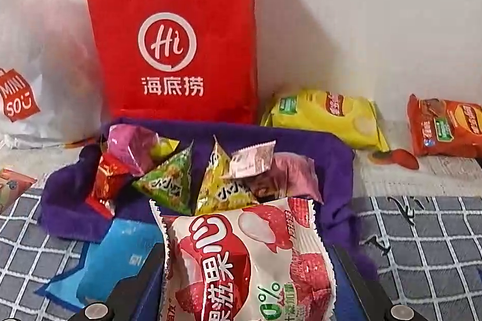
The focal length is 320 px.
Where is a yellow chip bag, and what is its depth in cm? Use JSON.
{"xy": [350, 118], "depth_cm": 44.9}
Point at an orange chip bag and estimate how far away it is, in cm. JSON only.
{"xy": [443, 127], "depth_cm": 43.2}
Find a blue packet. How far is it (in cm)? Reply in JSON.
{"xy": [128, 242], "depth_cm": 24.2}
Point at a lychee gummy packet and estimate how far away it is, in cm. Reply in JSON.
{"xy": [250, 275], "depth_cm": 9.8}
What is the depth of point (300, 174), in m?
0.333
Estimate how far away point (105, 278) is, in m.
0.216
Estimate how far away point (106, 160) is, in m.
0.351
